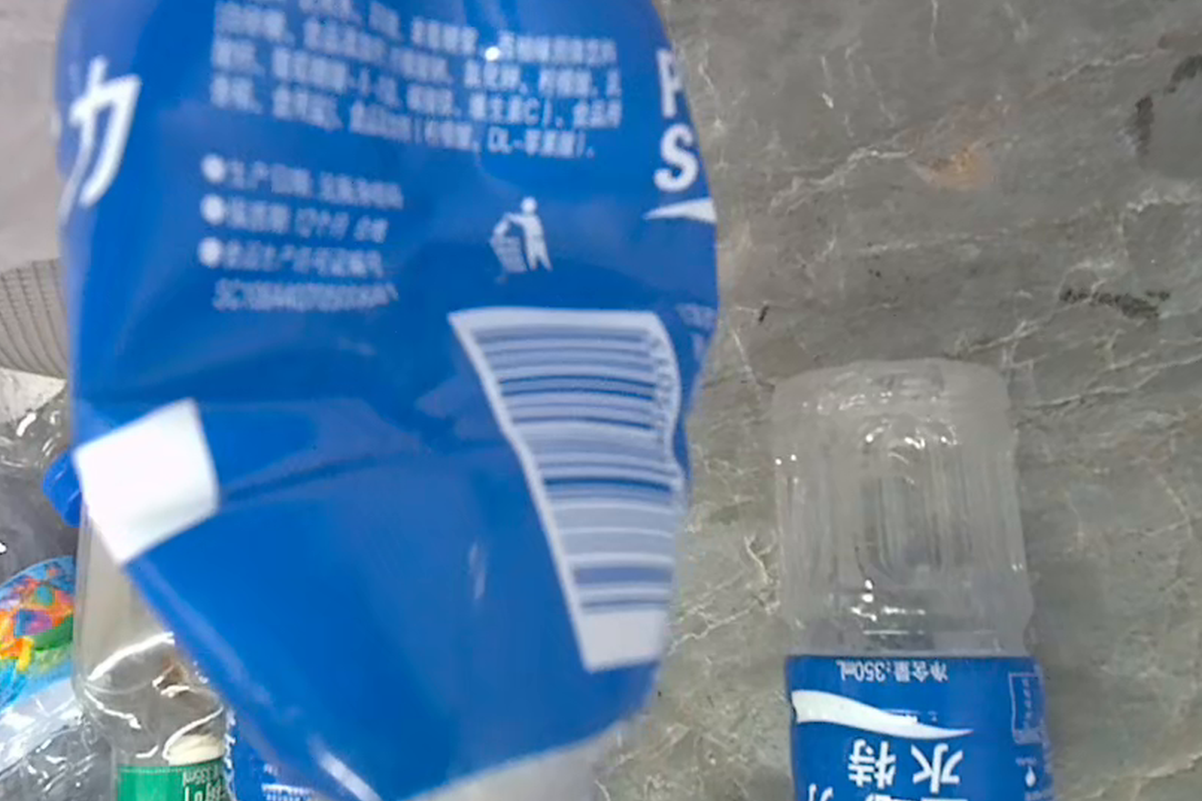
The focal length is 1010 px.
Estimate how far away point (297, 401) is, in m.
0.074
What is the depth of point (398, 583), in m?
0.073
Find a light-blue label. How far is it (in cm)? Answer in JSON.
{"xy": [920, 761], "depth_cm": 24.5}
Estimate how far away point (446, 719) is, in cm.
7.2
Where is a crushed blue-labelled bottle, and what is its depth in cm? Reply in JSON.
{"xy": [384, 170], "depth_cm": 8.0}
